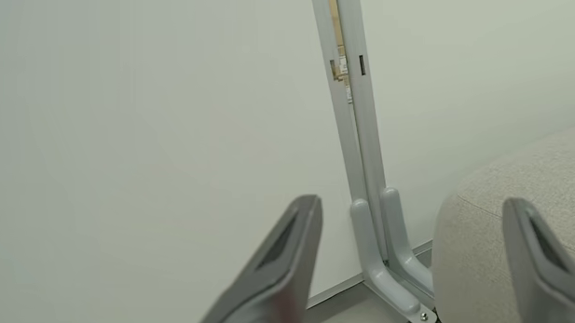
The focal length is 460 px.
- What's the camera's distance to the spot at x=497, y=150 (meters)? Number only.
= 0.956
- How far does the camera sit from the spot at x=35, y=151 (meters)? Number only.
= 0.666
- dist the spot at x=134, y=271 to the spot at x=497, y=150 (meters)? Number only.
= 0.747
- Compute the depth of the spot at x=138, y=47 in camera coordinates. I need it in meters. Number only.
= 0.680
- I want to know how far the spot at x=38, y=291 is from the camera. I need it in meters. Number only.
= 0.703
- The spot at x=138, y=47 to the spot at x=501, y=74, how far (meters)? Number only.
= 0.689
